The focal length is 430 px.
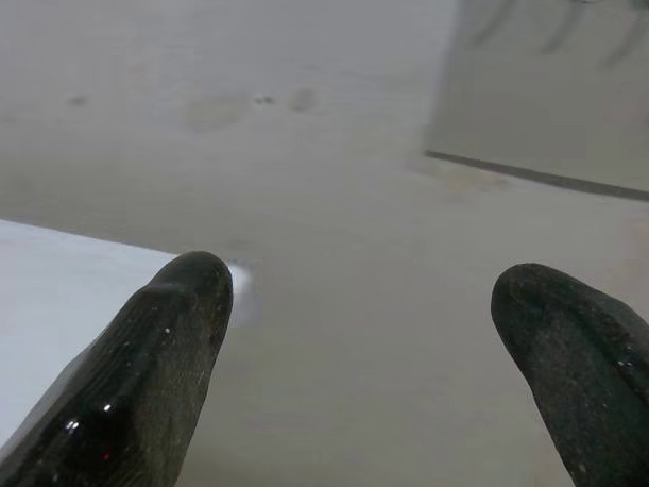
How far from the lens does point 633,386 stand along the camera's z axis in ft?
0.193

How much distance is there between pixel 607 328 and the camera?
68 mm

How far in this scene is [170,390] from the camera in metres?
0.069

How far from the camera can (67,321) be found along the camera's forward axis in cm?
35.0

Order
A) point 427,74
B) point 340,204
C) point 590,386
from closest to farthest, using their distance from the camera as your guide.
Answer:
point 590,386 → point 427,74 → point 340,204

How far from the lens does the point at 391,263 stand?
54.8cm

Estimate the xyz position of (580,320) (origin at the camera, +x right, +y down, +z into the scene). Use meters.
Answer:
(0.043, 0.013, 0.071)

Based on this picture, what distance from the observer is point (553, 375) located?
7.8 centimetres

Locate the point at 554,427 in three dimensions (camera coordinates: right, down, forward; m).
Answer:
(0.043, 0.034, 0.078)

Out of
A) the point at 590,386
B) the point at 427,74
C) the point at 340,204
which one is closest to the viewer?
the point at 590,386

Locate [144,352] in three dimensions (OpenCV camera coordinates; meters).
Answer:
(-0.026, 0.016, 0.063)

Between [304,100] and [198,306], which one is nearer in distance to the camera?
[198,306]

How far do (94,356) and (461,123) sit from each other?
46.8 centimetres

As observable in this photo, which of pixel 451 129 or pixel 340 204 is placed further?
pixel 340 204

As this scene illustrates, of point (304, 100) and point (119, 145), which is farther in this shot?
point (119, 145)

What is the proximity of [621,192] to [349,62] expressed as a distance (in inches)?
13.01

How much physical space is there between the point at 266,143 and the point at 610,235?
0.414 meters

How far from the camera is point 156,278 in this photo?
8.5cm

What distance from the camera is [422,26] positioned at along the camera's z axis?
441mm

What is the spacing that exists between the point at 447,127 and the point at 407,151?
0.168ft

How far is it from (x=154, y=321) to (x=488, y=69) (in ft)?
1.519

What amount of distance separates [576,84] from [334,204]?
0.948 feet

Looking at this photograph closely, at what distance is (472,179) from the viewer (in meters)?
0.488
